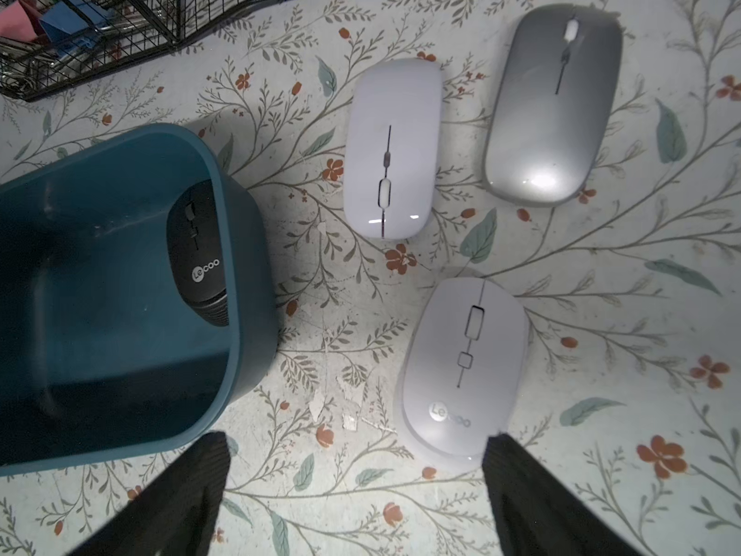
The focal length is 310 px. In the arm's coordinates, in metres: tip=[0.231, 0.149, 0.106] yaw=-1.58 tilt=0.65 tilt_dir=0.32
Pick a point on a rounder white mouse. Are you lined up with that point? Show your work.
Rounder white mouse: at (462, 370)
Spot straight below the gripper: (396, 393)
Gap right in the picture ≈ 0.035 m
Gap up in the picture ≈ 0.013 m
Picture right, in the arm's axes = (cos(yaw), sin(yaw)) = (cos(-1.58), sin(-1.58)) = (-0.009, -1.000)
Picture up, in the arm's axes = (-sin(yaw), cos(yaw)) = (1.000, -0.009)
Move = gap right × picture right + gap up × picture up = 0.035 × (-0.009, -1.000) + 0.013 × (1.000, -0.009) = (0.013, -0.035) m
Goal = tip + move = (0.231, 0.149) + (0.013, -0.035) = (0.244, 0.114) m
Length of the move = √(0.013² + (-0.035)²) = 0.037 m
Lined up (within 0.02 m)? 0.037 ≥ 0.02, so no
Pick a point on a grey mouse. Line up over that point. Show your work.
Grey mouse: at (553, 105)
Spot straight below the gripper: (396, 393)
Gap right in the picture ≈ 0.087 m
Gap up in the picture ≈ 0.144 m
Picture right, in the arm's axes = (cos(yaw), sin(yaw)) = (cos(-1.58), sin(-1.58)) = (-0.009, -1.000)
Picture up, in the arm's axes = (-sin(yaw), cos(yaw)) = (1.000, -0.009)
Move = gap right × picture right + gap up × picture up = 0.087 × (-0.009, -1.000) + 0.144 × (1.000, -0.009) = (0.143, -0.088) m
Goal = tip + move = (0.231, 0.149) + (0.143, -0.088) = (0.374, 0.061) m
Length of the move = √(0.143² + (-0.088)²) = 0.168 m
Lined up before the move (within 0.02 m)? 0.168 ≥ 0.02, so no
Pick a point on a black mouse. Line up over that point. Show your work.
Black mouse: at (197, 256)
Spot straight below the gripper: (396, 393)
Gap right in the picture ≈ -0.127 m
Gap up in the picture ≈ 0.074 m
Picture right, in the arm's axes = (cos(yaw), sin(yaw)) = (cos(-1.58), sin(-1.58)) = (-0.009, -1.000)
Picture up, in the arm's axes = (-sin(yaw), cos(yaw)) = (1.000, -0.009)
Move = gap right × picture right + gap up × picture up = -0.127 × (-0.009, -1.000) + 0.074 × (1.000, -0.009) = (0.075, 0.126) m
Goal = tip + move = (0.231, 0.149) + (0.075, 0.126) = (0.306, 0.275) m
Length of the move = √(0.075² + 0.126²) = 0.147 m
Lined up before the move (within 0.02 m)? 0.147 ≥ 0.02, so no
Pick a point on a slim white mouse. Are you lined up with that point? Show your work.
Slim white mouse: at (391, 149)
Spot straight below the gripper: (396, 393)
Gap right in the picture ≈ -0.001 m
Gap up in the picture ≈ 0.132 m
Picture right, in the arm's axes = (cos(yaw), sin(yaw)) = (cos(-1.58), sin(-1.58)) = (-0.009, -1.000)
Picture up, in the arm's axes = (-sin(yaw), cos(yaw)) = (1.000, -0.009)
Move = gap right × picture right + gap up × picture up = -0.001 × (-0.009, -1.000) + 0.132 × (1.000, -0.009) = (0.132, 0.000) m
Goal = tip + move = (0.231, 0.149) + (0.132, 0.000) = (0.363, 0.149) m
Length of the move = √(0.132² + 0.000²) = 0.132 m
Lined up (within 0.02 m)? 0.132 ≥ 0.02, so no
